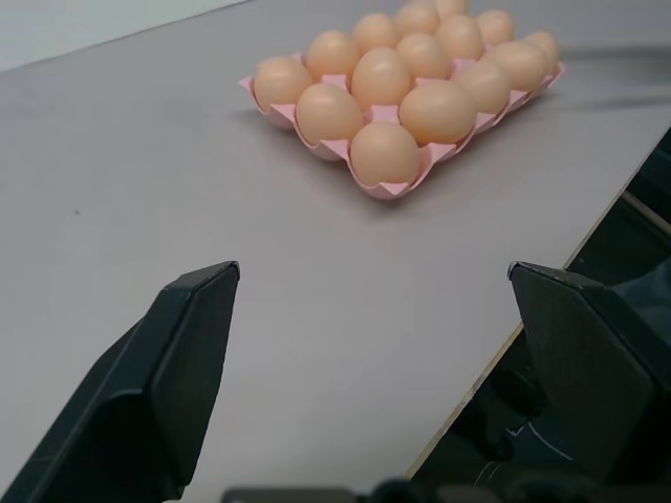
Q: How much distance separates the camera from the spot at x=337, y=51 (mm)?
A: 271 mm
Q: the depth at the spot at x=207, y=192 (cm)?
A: 23.9 cm
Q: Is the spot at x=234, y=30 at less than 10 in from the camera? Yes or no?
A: no
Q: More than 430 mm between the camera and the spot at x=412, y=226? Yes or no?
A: no
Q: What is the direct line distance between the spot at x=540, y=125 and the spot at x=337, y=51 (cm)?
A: 16.9 cm
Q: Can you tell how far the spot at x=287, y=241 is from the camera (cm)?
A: 22.4 cm
